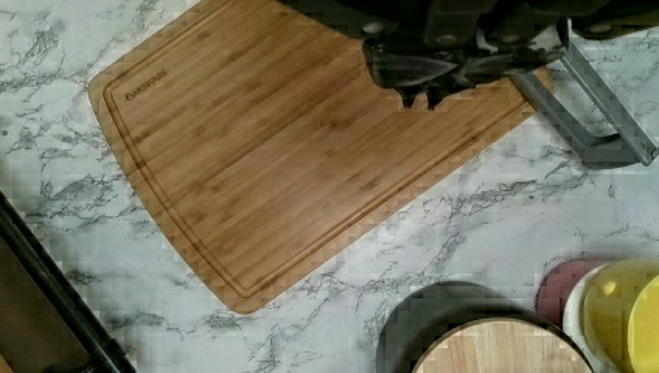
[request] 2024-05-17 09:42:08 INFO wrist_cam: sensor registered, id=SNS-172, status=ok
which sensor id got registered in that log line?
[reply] SNS-172
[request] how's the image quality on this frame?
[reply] Soft, with blocky compression artifacts
[request] How far into the scene is the bamboo board at (x=296, y=146), counting from the camera, in mm?
[reply] around 488mm
[request] Between the spot at (x=20, y=244) and the spot at (x=639, y=193), which is further from where the shot was taken?
[reply] the spot at (x=639, y=193)
[request] Find the distance between the spot at (x=331, y=289) and the camera. Report lengths in mm.
[reply] around 495mm
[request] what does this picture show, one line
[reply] A wrist-camera style view looking down at a wooden cutting board on a marble-patterned surface, with part of a dark gripper at the top and a few round items at the lower right.
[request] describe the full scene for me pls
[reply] A rectangular wooden cutting board with a groove around its edge lies at an angle on a white and grey marble-patterned surface. Dark gripper hardware and a grey metal bracket-like part come in from the top right. Along the bottom right there's a round light-wood top, a dark round shape and some yellow and dark pink round items, and a black-edged object sits at the lower left.
